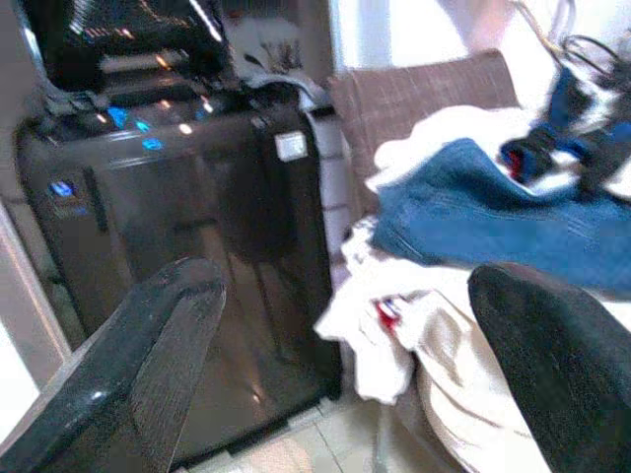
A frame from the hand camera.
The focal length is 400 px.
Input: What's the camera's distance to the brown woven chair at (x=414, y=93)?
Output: That's 0.580 m.
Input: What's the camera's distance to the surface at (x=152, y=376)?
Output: That's 0.064 m.
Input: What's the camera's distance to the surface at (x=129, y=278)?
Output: That's 0.735 m.
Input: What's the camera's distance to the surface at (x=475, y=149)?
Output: That's 0.344 m.
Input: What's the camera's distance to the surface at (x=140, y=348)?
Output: That's 0.063 m.
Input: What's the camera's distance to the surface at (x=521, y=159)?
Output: That's 0.358 m.
